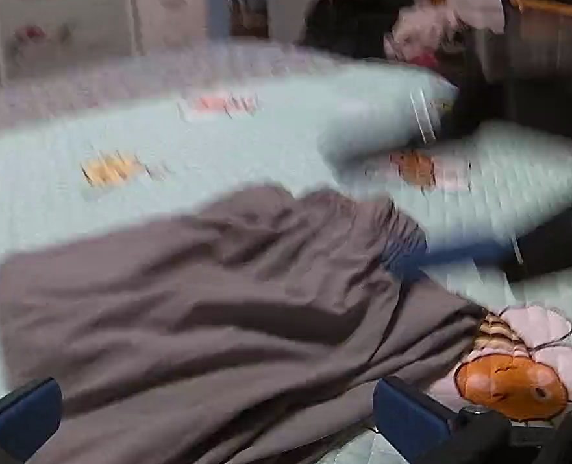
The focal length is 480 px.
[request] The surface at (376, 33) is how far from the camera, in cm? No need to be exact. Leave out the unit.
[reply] 193
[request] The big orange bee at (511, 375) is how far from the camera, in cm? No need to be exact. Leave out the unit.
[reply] 25
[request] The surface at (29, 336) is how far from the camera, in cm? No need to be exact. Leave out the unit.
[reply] 25
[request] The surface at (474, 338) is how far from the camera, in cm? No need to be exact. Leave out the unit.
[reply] 29
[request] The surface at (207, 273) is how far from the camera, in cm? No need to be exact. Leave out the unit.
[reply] 30
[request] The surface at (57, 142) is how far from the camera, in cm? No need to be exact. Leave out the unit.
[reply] 70
